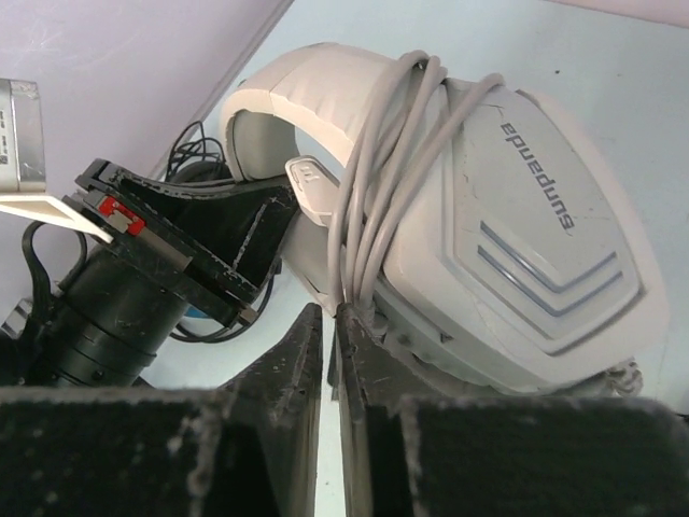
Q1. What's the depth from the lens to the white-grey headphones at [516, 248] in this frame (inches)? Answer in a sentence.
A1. From the viewpoint of this photo, the white-grey headphones at [516, 248] is 4.9 inches away.

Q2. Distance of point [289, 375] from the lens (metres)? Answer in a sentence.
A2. The camera sees point [289, 375] at a depth of 0.088 metres.

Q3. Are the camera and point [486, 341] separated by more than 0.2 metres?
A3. no

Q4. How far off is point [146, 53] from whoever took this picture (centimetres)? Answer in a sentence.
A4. Point [146, 53] appears at a camera distance of 66.6 centimetres.

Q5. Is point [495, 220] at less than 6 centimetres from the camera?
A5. no

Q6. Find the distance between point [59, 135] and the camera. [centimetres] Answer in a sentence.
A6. The camera sees point [59, 135] at a depth of 61.4 centimetres.

